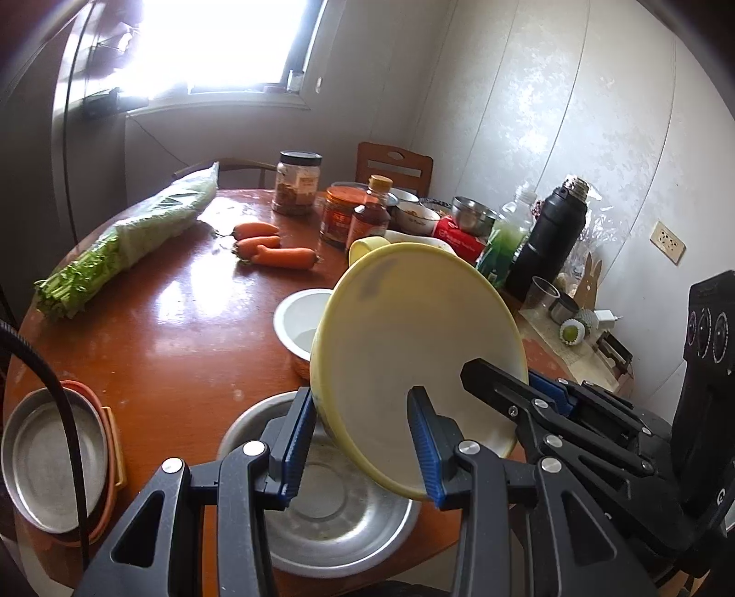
Q: Estimate how far from the lens the spot at (358,507) is. Tell me briefly.
A: Close to 7.7 inches.
Q: As seen in the photo, which lies farther from the camera: the spot at (517,149) or the spot at (344,290)? Answer in a sentence.
A: My answer is the spot at (517,149).
Q: Is the spot at (573,495) or the spot at (331,325) the nearer one? Answer in a sentence.
A: Pretty sure it's the spot at (573,495).
Q: Estimate the distance that separates the spot at (138,388) and the spot at (358,507). Answer in a sentence.
A: I get 9.4 inches.
Q: The spot at (341,263) is how far from the spot at (344,290)? Tell me briefly.
A: About 14.6 inches apart.
